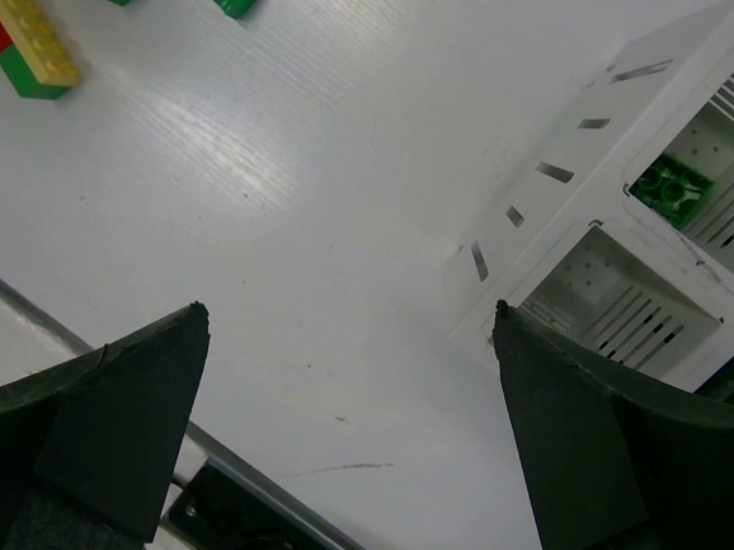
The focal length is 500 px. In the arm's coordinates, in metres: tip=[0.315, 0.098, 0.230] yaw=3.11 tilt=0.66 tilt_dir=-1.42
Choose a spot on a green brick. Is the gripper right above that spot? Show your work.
Green brick: pixel (10, 60)
Where the gripper would land: (405, 212)
Error right in the picture ≈ -0.273 m
Error up in the picture ≈ 0.105 m
Picture right, in the arm's axes = (cos(yaw), sin(yaw)) = (cos(3.11), sin(3.11)) = (-1.000, 0.032)
Picture up, in the arm's axes = (-sin(yaw), cos(yaw)) = (-0.032, -1.000)
Move = error right * picture right + error up * picture up = -0.273 * (-1.000, 0.032) + 0.105 * (-0.032, -1.000) = (0.270, -0.114) m
New position = tip + move = (0.315, 0.098) + (0.270, -0.114) = (0.585, -0.016) m
Length of the move = sqrt(0.270^2 + (-0.114)^2) = 0.293 m
Lined up (within 0.02 m)? 0.293 >= 0.02, so no
